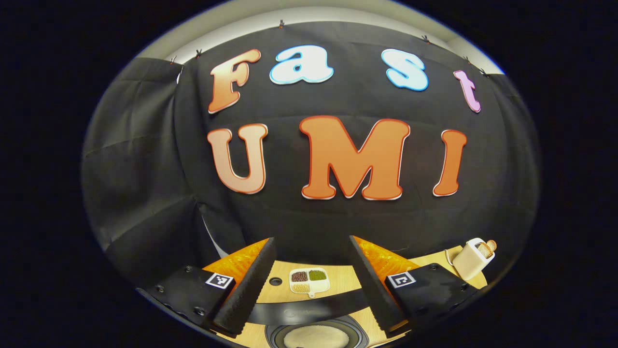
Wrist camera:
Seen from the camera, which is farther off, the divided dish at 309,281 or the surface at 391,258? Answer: The divided dish at 309,281
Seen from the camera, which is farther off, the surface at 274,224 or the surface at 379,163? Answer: The surface at 274,224
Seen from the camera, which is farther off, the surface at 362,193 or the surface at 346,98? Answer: The surface at 362,193
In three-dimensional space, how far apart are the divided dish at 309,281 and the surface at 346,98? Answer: 779 mm
